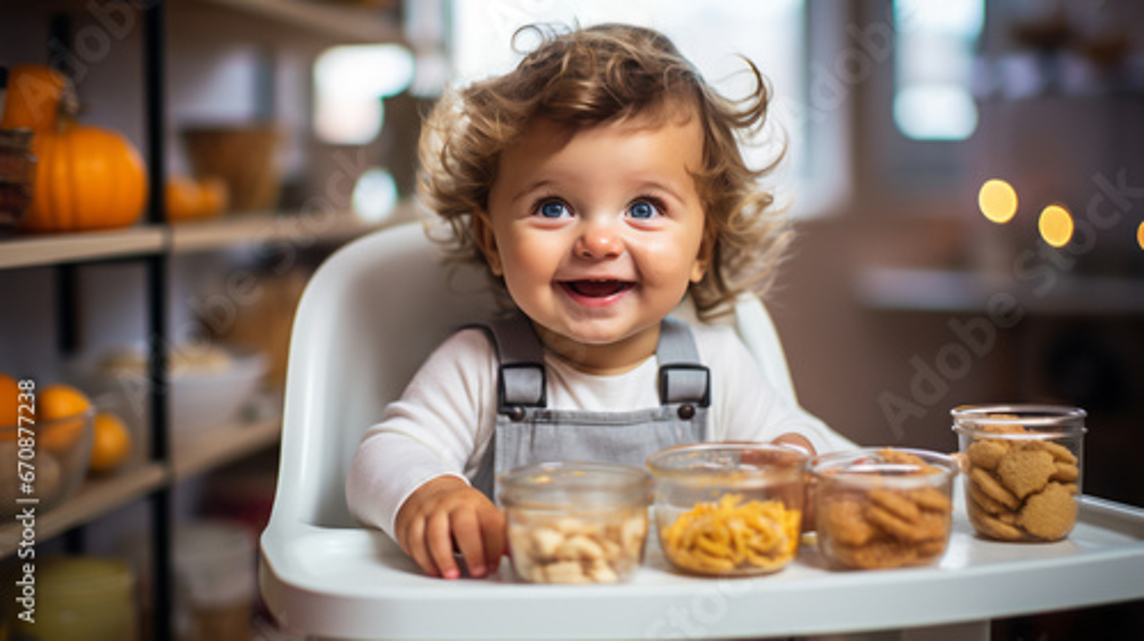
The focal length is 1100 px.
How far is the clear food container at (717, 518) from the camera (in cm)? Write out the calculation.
Opposite edges: (652, 507), (803, 507)
Real size ~ 8.2 cm
Size in pixels = 803 - 652 = 151 px
Depth = focal length * real size / size in pixels = 1100 * 8.2 / 151 = 59.7 cm
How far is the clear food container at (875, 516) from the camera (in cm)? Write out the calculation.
Opposite edges: (813, 506), (953, 506)
Real size ~ 7.5 cm
Size in pixels = 953 - 813 = 140 px
Depth = focal length * real size / size in pixels = 1100 * 7.5 / 140 = 58.9 cm
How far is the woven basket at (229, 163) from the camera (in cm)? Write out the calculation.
Opposite edges: (180, 134), (280, 134)
Real size ~ 17.2 cm
Size in pixels = 280 - 180 = 100 px
Depth = focal length * real size / size in pixels = 1100 * 17.2 / 100 = 189.2 cm
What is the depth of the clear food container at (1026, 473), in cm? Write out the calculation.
Opposite edges: (1018, 404), (1018, 541)
Real size ~ 8.1 cm
Size in pixels = 541 - 404 = 137 px
Depth = focal length * real size / size in pixels = 1100 * 8.1 / 137 = 65.0 cm
